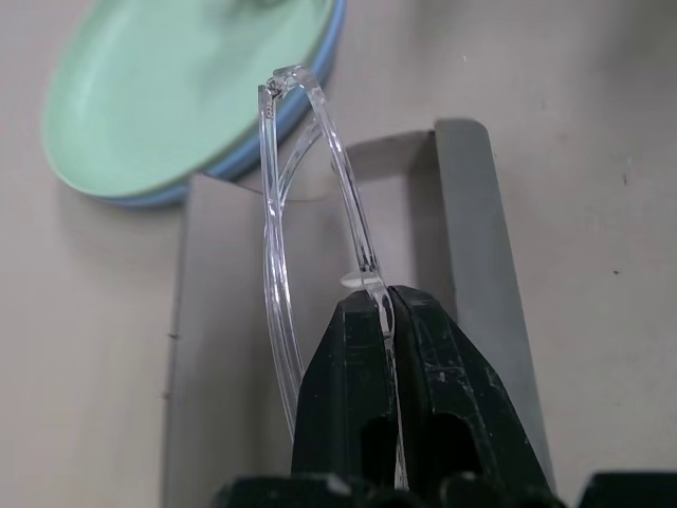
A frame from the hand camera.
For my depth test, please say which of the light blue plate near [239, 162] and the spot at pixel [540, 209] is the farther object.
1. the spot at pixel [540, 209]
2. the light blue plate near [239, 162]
2
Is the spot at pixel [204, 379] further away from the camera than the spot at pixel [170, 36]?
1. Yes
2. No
2
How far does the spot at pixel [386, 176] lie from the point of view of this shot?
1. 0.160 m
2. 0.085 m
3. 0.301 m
1
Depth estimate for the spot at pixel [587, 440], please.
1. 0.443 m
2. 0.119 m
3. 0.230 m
2
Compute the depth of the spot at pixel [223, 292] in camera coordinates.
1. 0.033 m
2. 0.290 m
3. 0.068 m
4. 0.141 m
4
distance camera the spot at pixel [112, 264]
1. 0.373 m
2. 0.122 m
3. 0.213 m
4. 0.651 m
3
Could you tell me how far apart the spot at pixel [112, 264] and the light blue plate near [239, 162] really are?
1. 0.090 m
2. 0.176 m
1
